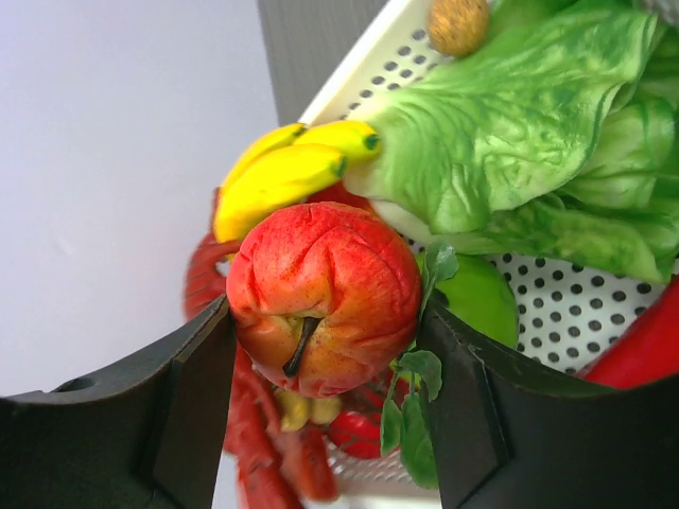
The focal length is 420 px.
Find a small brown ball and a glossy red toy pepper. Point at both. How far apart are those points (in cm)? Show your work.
Small brown ball: at (458, 21), depth ≈ 18.2 cm
Glossy red toy pepper: at (637, 351), depth ≈ 18.2 cm
Difference in the image plane ≈ 16.6 cm
Depth difference = 18.2 − 18.2 = 0.0 cm
Distance = √(difference in the image plane² + depth difference²) = √(16.6² + 0.0²) = 16.6 cm
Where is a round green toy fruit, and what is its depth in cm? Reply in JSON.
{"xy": [483, 302], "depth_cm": 20.9}
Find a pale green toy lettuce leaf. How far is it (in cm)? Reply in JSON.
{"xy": [520, 118], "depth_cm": 14.5}
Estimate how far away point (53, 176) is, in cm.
32.1
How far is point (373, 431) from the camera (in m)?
0.277
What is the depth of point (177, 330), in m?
0.110
